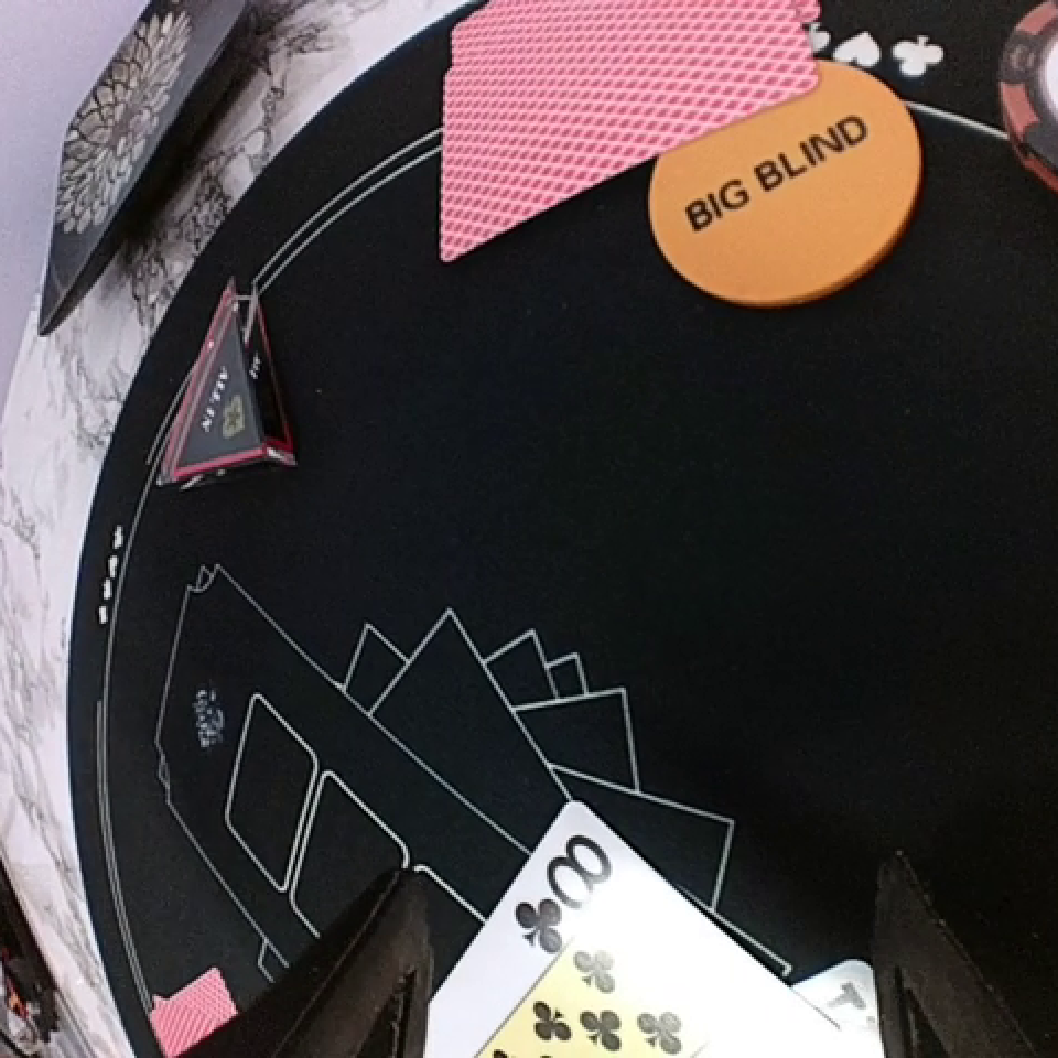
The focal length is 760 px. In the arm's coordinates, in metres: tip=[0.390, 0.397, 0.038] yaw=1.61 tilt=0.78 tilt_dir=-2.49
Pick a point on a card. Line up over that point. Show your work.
Card: pixel (587, 898)
Where the gripper would land: (721, 866)
Error right in the picture ≈ -0.026 m
Error up in the picture ≈ -0.010 m
Picture right, in the arm's axes = (cos(yaw), sin(yaw)) = (cos(1.61), sin(1.61)) = (-0.039, 0.999)
Picture up, in the arm's axes = (-sin(yaw), cos(yaw)) = (-0.999, -0.039)
Move = error right · picture right + error up · picture up = -0.026 · (-0.039, 0.999) + (-0.010) · (-0.999, -0.039) = (0.011, -0.026) m
Target = tip + move = (0.390, 0.397) + (0.011, -0.026) = (0.401, 0.371) m
Distance to move = √(0.011² + (-0.026)²) = 0.028 m
Lined up before the move (within 0.02 m)? 0.028 ≥ 0.02, so no
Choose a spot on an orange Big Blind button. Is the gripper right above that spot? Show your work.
Orange Big Blind button: pixel (779, 208)
Where the gripper would land: (721, 866)
Error right in the picture ≈ 0.016 m
Error up in the picture ≈ 0.106 m
Picture right, in the arm's axes = (cos(yaw), sin(yaw)) = (cos(1.61), sin(1.61)) = (-0.039, 0.999)
Picture up, in the arm's axes = (-sin(yaw), cos(yaw)) = (-0.999, -0.039)
Move = error right · picture right + error up · picture up = 0.016 · (-0.039, 0.999) + 0.106 · (-0.999, -0.039) = (-0.107, 0.012) m
Target = tip + move = (0.390, 0.397) + (-0.107, 0.012) = (0.283, 0.409) m
Distance to move = √((-0.107)² + 0.012²) = 0.108 m
Lined up (within 0.02 m)? 0.108 ≥ 0.02, so no
